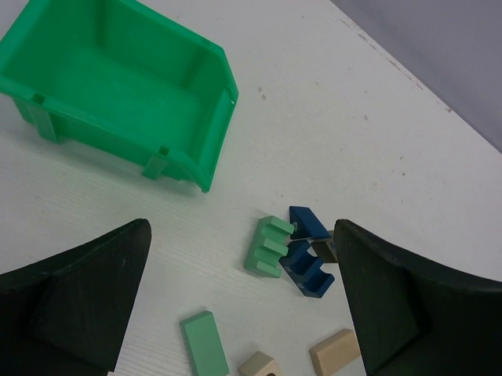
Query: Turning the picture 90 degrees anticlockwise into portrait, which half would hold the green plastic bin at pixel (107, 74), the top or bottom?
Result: bottom
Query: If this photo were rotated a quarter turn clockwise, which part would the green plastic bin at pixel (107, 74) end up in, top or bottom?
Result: top
